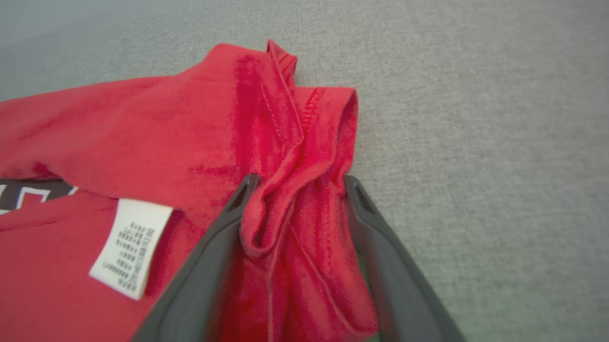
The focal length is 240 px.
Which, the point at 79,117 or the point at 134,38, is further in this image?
the point at 134,38

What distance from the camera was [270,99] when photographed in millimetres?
106

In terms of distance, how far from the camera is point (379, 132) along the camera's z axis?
106 millimetres

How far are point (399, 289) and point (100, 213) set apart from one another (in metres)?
0.12

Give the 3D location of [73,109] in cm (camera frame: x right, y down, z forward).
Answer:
(-12.9, -3.3, 12.6)

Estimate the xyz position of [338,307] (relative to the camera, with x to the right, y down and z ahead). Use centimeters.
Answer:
(1.2, 4.4, 7.2)

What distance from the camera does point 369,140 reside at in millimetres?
105

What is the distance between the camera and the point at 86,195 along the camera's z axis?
104 mm

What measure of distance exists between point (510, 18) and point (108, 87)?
24.7cm

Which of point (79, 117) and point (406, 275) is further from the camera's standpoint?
point (79, 117)

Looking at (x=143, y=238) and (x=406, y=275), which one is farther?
(x=143, y=238)

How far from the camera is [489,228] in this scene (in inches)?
3.20

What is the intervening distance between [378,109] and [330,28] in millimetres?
78

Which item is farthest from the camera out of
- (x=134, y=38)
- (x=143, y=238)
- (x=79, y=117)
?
(x=134, y=38)

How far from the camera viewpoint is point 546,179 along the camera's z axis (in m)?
0.09

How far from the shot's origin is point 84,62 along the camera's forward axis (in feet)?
0.61

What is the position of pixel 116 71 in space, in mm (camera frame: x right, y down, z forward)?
(-136, -71, 166)

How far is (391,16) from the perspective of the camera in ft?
0.50

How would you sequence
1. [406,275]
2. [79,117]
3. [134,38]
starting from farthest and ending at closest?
1. [134,38]
2. [79,117]
3. [406,275]

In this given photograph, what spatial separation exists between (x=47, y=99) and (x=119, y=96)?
63 mm

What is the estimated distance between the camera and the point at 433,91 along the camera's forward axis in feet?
0.37

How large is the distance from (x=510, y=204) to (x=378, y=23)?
0.13m
